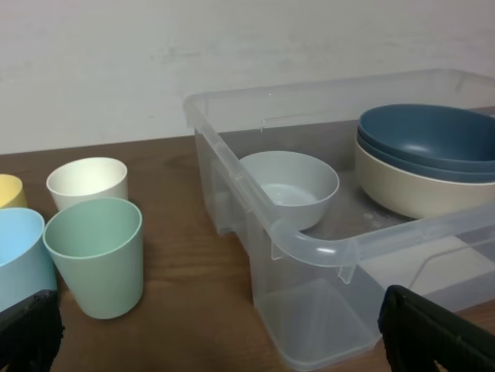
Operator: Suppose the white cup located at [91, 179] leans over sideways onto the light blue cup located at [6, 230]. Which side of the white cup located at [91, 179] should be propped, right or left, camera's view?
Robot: left
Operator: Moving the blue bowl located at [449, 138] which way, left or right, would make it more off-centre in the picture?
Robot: right
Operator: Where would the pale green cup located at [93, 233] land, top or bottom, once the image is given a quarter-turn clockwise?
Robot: top
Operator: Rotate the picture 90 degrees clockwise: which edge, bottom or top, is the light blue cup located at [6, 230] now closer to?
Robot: top
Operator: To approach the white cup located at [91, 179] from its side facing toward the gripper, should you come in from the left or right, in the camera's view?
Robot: right
